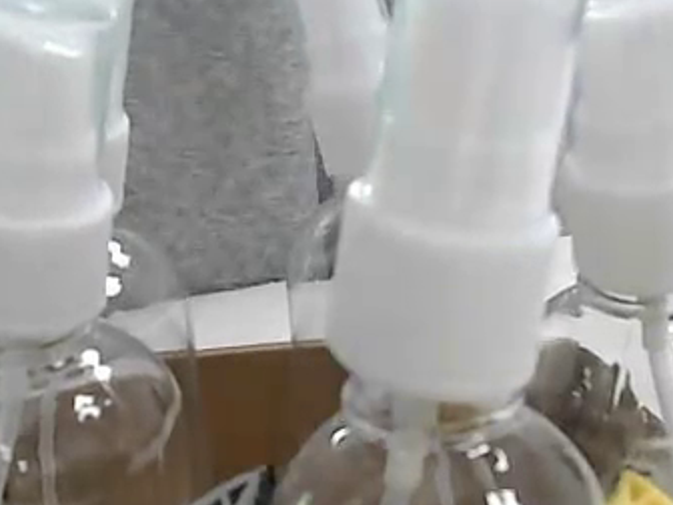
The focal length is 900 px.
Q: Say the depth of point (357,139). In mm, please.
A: Somewhere near 193 millimeters.
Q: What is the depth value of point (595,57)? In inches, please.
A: Maybe 5.1 inches.
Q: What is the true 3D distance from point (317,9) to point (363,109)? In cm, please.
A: I'd say 2.2 centimeters.
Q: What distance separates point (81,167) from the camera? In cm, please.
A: Close to 12.9 centimeters.
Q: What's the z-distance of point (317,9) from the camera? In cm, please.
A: Somewhere near 18.2 centimeters.
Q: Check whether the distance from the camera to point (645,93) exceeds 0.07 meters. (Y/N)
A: Y
